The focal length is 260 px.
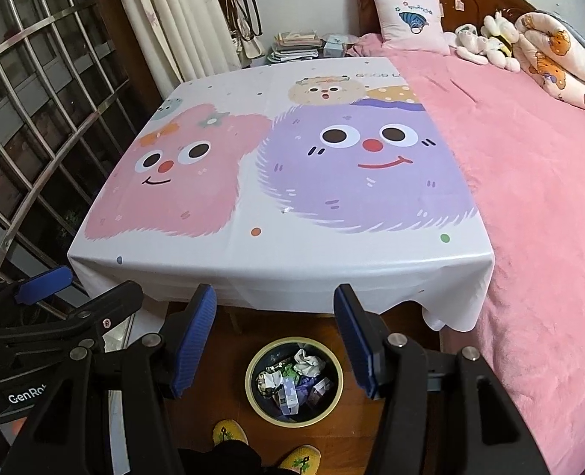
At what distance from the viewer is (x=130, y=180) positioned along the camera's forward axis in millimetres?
434

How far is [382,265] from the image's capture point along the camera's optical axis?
27.5 centimetres

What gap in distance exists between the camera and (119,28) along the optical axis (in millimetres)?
547

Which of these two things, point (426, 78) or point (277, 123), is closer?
point (277, 123)

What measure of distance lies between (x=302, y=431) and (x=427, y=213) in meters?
0.76

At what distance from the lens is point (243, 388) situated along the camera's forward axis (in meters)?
0.77

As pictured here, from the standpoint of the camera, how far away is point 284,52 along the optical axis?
1092 millimetres

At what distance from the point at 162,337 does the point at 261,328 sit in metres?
0.86

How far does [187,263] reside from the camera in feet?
1.02

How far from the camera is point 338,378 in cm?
55.4

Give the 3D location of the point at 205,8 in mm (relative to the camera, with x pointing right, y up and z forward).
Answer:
(-322, 868, 668)

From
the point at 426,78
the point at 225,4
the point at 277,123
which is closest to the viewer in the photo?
the point at 277,123

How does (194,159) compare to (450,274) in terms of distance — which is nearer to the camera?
(450,274)

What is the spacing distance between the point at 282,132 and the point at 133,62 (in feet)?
2.54

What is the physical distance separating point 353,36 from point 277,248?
4.728 feet

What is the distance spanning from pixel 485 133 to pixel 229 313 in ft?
3.20

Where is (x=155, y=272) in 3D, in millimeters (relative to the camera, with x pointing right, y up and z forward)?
(-185, -52, 322)

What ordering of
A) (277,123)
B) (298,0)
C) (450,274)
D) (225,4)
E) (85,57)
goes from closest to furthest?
(450,274), (277,123), (85,57), (225,4), (298,0)

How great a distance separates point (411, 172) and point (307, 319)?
26.85 inches

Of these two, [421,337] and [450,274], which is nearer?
[450,274]

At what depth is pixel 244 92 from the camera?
558 mm

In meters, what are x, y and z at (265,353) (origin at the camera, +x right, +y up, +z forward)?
(-0.066, -0.305, 0.635)

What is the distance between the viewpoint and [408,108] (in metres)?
0.43
